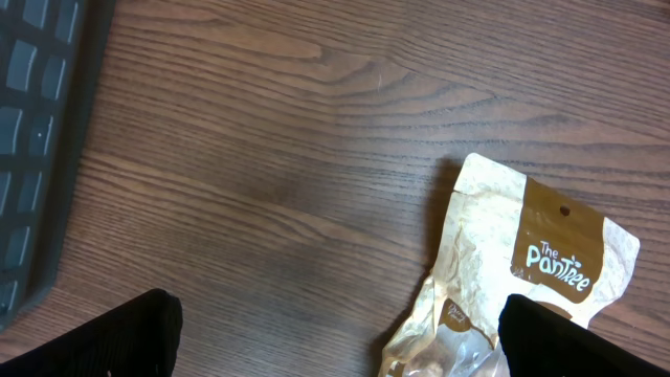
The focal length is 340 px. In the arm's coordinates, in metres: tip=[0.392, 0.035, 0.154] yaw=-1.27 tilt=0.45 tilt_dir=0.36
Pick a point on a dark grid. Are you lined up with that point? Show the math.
Dark grid: at (26, 163)
Where the gripper would land: (341, 234)
Gap right in the image ≈ -0.191 m
Gap up in the image ≈ 0.049 m
Image right, in the arm's axes = (cos(yaw), sin(yaw)) = (cos(-1.27), sin(-1.27)) = (0.296, -0.955)
Image up, in the arm's axes = (-sin(yaw), cos(yaw)) = (0.955, 0.296)
Move = gap right · image right + gap up · image up = -0.191 · (0.296, -0.955) + 0.049 · (0.955, 0.296) = (-0.010, 0.197) m
New position = tip + move = (0.392, 0.035) + (-0.010, 0.197) = (0.382, 0.232) m
Length of the move = √((-0.010)² + 0.197²) = 0.197 m
Lined up (within 0.02 m)? 0.197 ≥ 0.02, so no
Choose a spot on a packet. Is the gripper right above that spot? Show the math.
Packet: at (529, 245)
Where the gripper would land: (341, 234)
Gap right in the image ≈ 0.115 m
Gap up in the image ≈ 0.001 m
Image right, in the arm's axes = (cos(yaw), sin(yaw)) = (cos(-1.27), sin(-1.27)) = (0.296, -0.955)
Image up, in the arm's axes = (-sin(yaw), cos(yaw)) = (0.955, 0.296)
Move = gap right · image right + gap up · image up = 0.115 · (0.296, -0.955) + 0.001 · (0.955, 0.296) = (0.035, -0.110) m
New position = tip + move = (0.392, 0.035) + (0.035, -0.110) = (0.427, -0.075) m
Length of the move = √(0.035² + (-0.110)²) = 0.115 m
Lined up (within 0.02 m)? 0.115 ≥ 0.02, so no
